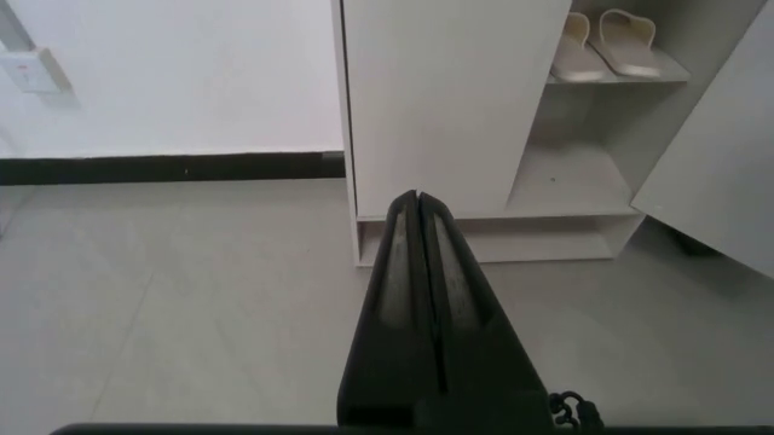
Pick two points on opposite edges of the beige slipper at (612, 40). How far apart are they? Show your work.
Real span ~ 10.4 cm
Opposite edges: (589, 38), (650, 45)
Span in the image = sqrt((650 - 589)**2 + (45 - 38)**2) = 61 px
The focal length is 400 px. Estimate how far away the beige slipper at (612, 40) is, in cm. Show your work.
Depth = focal length * real span / span in the image = 400 * 10.4 / 61 = 68.2 cm
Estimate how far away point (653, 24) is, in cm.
68.1
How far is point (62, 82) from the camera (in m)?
0.841
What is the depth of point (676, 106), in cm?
67.8
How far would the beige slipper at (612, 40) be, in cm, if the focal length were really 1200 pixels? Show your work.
Depth = focal length * real span / span in the image = 1200 * 10.4 / 61 = 204.6 cm
